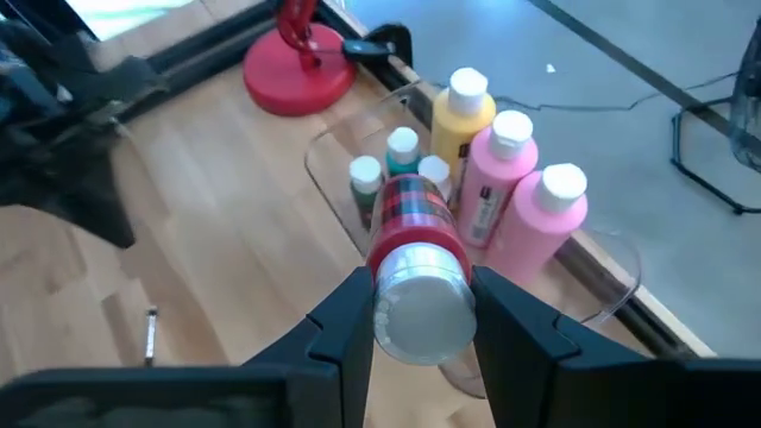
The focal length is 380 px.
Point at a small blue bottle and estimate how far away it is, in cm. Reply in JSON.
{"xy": [402, 152], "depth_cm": 33.6}
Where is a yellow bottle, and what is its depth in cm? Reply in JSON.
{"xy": [464, 105], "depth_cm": 28.6}
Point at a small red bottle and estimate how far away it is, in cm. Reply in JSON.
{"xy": [419, 263], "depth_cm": 9.5}
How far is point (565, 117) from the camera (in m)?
1.531
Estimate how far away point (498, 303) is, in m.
0.078
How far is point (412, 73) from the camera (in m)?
0.493
